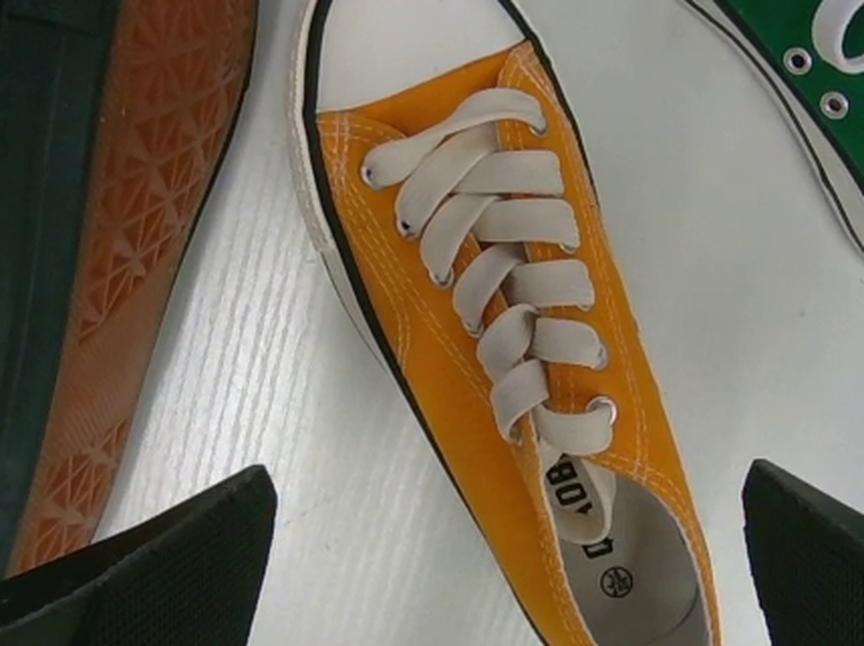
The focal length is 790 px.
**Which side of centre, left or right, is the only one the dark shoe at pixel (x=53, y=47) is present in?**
left

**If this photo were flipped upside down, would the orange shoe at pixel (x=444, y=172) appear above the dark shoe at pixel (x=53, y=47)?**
yes

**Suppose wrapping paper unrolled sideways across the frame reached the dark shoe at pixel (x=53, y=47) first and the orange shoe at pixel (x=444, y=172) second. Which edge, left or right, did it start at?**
left

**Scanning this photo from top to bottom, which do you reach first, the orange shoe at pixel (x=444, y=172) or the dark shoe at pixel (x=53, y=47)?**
the dark shoe

